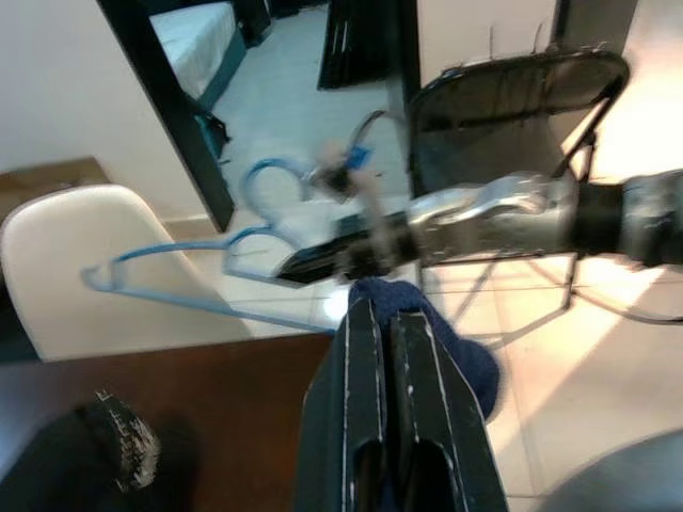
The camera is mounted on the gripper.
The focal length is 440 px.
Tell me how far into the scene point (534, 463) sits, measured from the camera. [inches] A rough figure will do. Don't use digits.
thirty-eight inches

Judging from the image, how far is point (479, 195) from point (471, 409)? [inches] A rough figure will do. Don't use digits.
twelve inches

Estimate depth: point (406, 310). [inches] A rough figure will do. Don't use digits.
four inches

